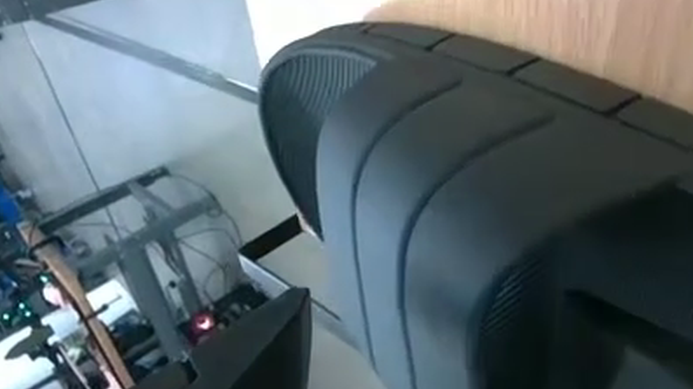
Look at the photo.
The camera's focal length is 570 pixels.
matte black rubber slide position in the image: (522,245)
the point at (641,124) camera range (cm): 10.6
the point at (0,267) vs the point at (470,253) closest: point at (470,253)
